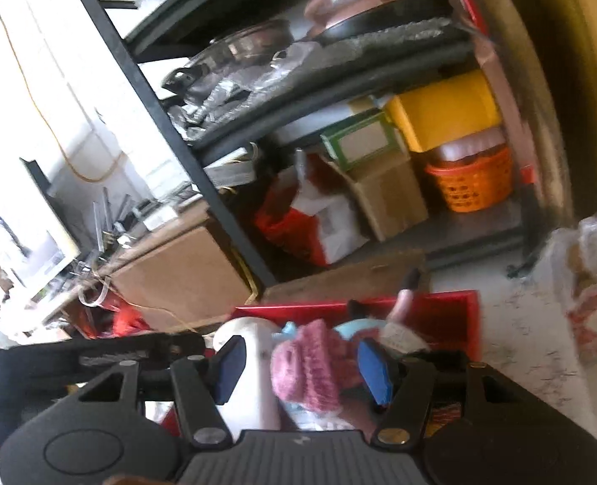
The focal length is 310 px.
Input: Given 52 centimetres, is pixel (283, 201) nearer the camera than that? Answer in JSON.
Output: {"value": false}
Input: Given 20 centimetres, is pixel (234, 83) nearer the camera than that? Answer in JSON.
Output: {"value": false}
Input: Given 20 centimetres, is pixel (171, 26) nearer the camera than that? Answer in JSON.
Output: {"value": false}
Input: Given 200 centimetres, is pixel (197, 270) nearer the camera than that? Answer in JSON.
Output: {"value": true}
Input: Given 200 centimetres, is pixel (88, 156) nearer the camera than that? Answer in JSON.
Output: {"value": true}
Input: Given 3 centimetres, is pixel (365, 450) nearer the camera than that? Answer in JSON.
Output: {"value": false}
